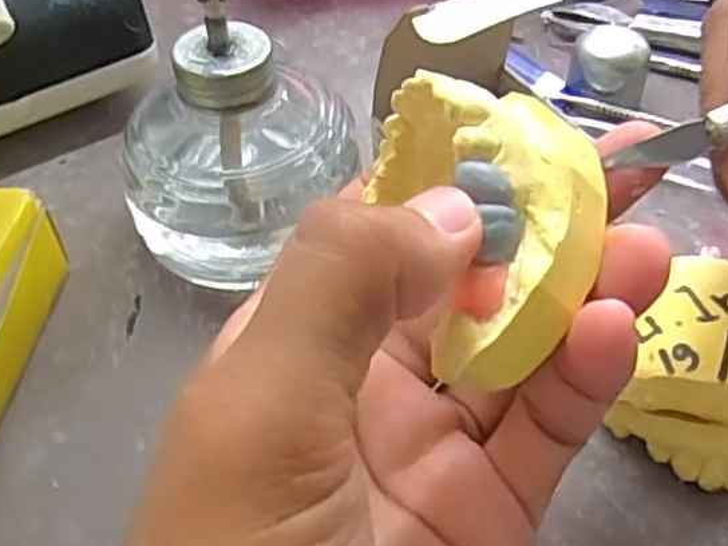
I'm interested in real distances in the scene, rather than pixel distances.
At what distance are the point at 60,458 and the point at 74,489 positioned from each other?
0.011 meters

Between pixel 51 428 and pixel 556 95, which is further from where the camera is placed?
pixel 556 95

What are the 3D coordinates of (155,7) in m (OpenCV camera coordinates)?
(-0.098, -0.125, 0.376)

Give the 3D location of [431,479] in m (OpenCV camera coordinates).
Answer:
(0.013, 0.040, 0.155)

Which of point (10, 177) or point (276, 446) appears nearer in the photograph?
point (276, 446)

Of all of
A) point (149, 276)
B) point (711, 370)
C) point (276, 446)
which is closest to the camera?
point (276, 446)

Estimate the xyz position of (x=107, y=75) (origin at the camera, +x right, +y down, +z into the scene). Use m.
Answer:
(-0.095, -0.074, 0.299)

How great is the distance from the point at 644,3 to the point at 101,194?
253 mm

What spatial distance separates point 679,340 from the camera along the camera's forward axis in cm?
19.8

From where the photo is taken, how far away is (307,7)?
1.232 feet

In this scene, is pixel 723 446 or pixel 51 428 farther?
pixel 51 428

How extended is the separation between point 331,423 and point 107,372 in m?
0.150

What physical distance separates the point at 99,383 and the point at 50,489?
0.033 m

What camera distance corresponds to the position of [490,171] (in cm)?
13.3

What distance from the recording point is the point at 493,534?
151 mm

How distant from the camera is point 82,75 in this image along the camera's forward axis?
11.56 inches

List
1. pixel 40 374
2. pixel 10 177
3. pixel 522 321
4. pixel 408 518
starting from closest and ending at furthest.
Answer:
1. pixel 522 321
2. pixel 408 518
3. pixel 40 374
4. pixel 10 177

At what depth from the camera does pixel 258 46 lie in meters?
0.230

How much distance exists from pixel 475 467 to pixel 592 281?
44mm

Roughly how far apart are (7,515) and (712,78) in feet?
0.656

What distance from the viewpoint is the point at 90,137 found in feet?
1.034

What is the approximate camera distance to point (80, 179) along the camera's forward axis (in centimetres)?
29.7

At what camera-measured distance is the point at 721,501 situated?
0.201 metres
